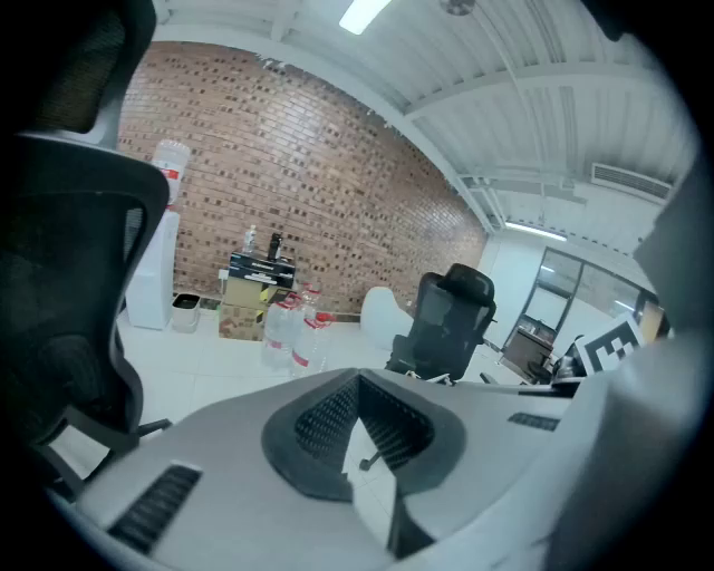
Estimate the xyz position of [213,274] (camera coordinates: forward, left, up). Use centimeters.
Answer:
(167.7, 176.1, 3.5)

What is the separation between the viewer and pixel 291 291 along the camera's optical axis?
164.4cm

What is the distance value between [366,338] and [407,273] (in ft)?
5.064

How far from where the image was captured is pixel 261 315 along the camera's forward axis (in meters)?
1.570

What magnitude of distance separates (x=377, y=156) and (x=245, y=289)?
2.461 m

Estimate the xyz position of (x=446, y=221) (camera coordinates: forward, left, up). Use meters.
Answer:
(3.562, -2.021, 1.308)

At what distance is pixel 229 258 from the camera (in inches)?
67.56

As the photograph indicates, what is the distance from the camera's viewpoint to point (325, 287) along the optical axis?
2511 millimetres

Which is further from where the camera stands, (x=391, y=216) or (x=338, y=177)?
(x=391, y=216)

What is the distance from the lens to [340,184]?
209.1 centimetres

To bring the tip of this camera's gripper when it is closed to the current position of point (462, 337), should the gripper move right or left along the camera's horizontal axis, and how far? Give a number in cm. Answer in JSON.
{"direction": "right", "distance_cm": 77.9}

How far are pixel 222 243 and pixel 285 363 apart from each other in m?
1.502

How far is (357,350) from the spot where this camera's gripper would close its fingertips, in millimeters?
2425

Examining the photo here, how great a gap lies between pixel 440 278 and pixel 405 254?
205.2 cm

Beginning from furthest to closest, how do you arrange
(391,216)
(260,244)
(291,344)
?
(391,216) > (260,244) > (291,344)

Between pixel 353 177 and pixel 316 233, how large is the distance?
930 mm

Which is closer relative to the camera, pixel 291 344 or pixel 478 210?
pixel 291 344

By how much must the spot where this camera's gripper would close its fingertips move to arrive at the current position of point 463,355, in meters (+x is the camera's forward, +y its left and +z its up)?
(1.024, -0.806, -0.553)

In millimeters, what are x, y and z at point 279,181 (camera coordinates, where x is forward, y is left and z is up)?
(1711, 930, 1127)

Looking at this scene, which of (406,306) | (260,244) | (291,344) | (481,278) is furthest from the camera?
(406,306)

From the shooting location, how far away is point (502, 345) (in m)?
4.460

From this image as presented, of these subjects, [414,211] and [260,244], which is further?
[414,211]

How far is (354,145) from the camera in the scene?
1.967 metres

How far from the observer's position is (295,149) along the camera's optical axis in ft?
5.418

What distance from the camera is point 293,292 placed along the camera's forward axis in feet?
5.393

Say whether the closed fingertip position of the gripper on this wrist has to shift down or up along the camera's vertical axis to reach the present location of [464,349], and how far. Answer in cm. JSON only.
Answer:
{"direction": "down", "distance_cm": 50.6}

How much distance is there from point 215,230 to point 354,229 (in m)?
1.788
